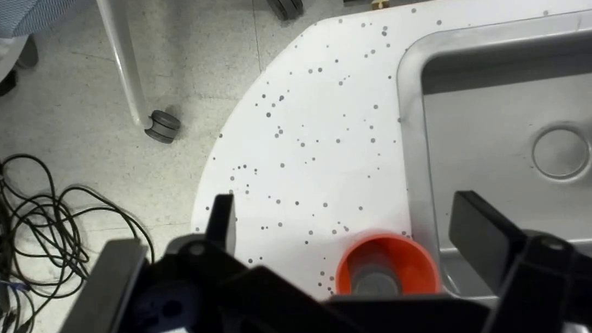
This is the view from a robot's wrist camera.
Q1. Under 0.12m from the camera, the sink at (414, 129)? Yes or no?
A1. No

Q2. From the red cup at (422, 262), how far is the table at (310, 155) in m?
A2. Around 0.098m

Q3. From where this photo was taken, how far away is the spot at pixel (309, 99) in m?
A3. Around 0.274m

Q4. Looking at this photo, what's the depth of the red cup at (422, 262) in m?
A4. Around 0.236m

Q5. What's the camera depth reading for the table at (310, 155) in m?
A5. Around 0.277m

